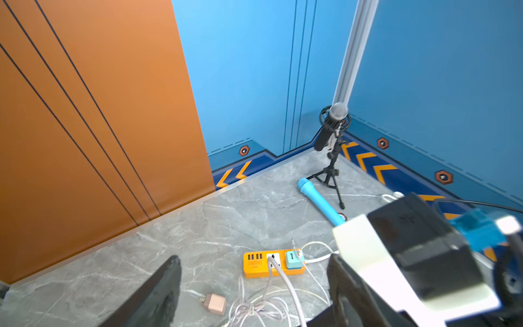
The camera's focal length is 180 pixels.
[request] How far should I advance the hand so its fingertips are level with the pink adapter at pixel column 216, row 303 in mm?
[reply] 166
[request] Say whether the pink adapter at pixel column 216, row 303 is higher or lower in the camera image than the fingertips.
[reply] lower
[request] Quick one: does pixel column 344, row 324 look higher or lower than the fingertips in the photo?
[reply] lower
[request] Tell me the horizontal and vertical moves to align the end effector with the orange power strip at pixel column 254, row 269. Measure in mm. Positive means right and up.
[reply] (-3, -352)
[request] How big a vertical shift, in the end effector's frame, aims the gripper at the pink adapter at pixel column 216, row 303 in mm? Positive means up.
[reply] -361
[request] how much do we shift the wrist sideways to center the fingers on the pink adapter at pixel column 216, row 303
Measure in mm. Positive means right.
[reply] -88
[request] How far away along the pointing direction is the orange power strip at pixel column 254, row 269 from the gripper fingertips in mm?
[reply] 236
